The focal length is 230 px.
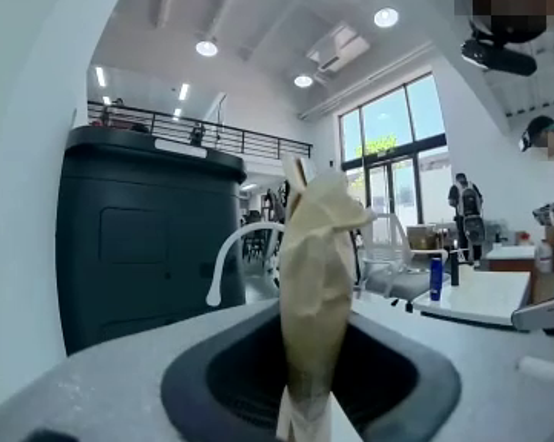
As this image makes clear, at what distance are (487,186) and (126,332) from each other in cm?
511.5

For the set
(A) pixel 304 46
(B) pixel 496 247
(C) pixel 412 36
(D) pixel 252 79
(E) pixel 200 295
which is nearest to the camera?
(E) pixel 200 295

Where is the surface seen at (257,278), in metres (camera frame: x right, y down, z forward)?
(-0.312, 0.890, 3.601)

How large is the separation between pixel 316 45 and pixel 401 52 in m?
2.005

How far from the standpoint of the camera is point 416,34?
136.47 inches

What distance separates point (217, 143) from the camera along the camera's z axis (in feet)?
18.462

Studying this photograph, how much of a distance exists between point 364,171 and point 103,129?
6254mm

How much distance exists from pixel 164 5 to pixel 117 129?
573.9cm

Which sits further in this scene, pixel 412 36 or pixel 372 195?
pixel 372 195

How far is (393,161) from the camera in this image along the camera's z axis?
5.178 m

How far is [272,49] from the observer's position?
15.991 feet

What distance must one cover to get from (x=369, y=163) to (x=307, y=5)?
4128 mm

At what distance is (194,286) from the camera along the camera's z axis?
0.598 meters

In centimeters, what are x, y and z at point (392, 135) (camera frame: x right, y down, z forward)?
(288.3, -210.6, 511.5)

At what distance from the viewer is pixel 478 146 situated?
3296 mm

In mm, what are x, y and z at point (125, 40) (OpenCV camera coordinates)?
(-3579, -3873, 3859)

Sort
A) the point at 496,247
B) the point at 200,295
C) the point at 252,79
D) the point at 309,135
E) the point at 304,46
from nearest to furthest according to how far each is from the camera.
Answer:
the point at 200,295
the point at 496,247
the point at 304,46
the point at 252,79
the point at 309,135

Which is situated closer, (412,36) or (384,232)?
(384,232)

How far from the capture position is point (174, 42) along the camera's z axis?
4.389 meters

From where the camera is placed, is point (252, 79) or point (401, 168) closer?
point (401, 168)

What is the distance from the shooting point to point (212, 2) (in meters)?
3.593

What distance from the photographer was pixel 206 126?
553.0 cm

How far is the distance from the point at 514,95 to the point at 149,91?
7.229 metres
